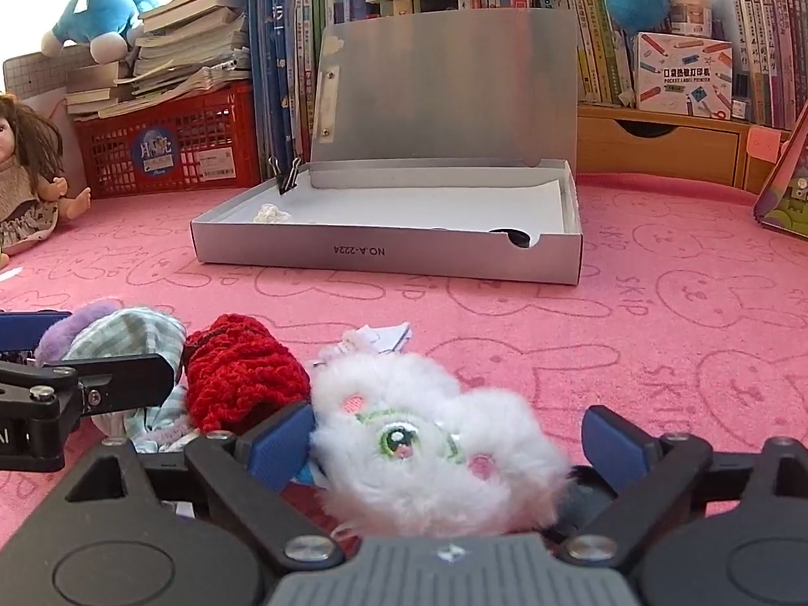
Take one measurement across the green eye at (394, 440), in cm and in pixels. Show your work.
Physical size ≈ 1.2 cm
Edges: (378, 440), (418, 440)
Size in pixels = 418 - 378 = 40 px
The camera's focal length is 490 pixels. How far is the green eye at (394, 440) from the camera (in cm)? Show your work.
Depth = focal length × physical size / size in pixels = 490 × 1.2 / 40 = 14.7 cm
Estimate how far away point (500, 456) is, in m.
0.138
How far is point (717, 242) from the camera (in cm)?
37.3
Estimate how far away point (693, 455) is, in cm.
8.1
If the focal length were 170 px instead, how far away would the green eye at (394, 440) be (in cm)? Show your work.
Depth = focal length × physical size / size in pixels = 170 × 1.2 / 40 = 5.1 cm
